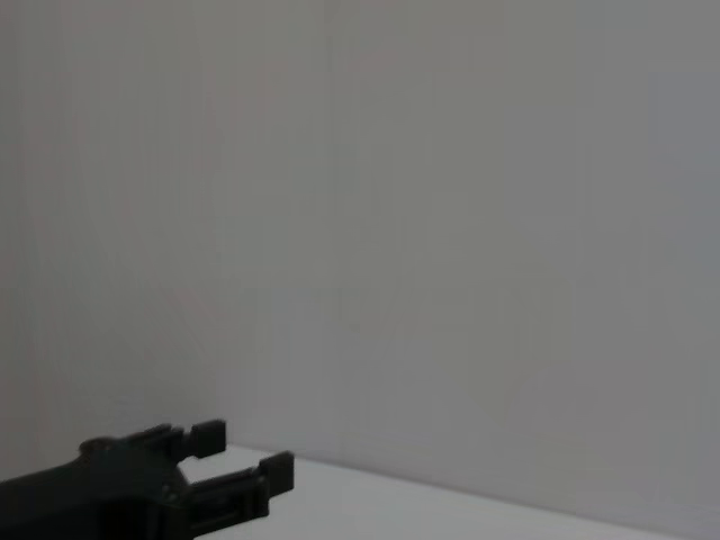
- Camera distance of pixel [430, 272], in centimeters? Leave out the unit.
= 60.2
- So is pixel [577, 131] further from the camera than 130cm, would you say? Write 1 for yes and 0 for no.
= 0
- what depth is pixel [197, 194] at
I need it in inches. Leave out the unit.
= 29.1
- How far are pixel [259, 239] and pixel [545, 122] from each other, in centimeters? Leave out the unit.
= 31.2
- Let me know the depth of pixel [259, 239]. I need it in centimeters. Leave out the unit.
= 70.1
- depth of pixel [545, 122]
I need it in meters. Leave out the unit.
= 0.531
